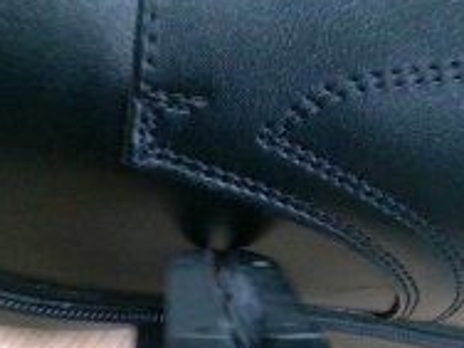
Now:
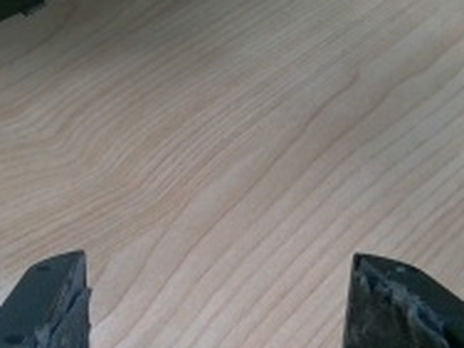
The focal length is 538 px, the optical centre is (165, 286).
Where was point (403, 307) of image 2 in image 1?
on the gripper
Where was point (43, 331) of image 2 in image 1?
on the gripper
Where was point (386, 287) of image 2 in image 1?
on the gripper
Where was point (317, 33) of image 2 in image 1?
out of view
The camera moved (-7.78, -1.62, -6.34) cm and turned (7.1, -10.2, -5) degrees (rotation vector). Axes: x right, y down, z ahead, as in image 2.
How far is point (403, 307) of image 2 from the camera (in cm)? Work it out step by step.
Match in image 1: it moves with the camera, so can't triangulate
Depth by eye ≈ 8.6 cm
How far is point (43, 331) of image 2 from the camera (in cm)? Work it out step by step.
Match in image 1: it moves with the camera, so can't triangulate
Depth by eye ≈ 7.7 cm
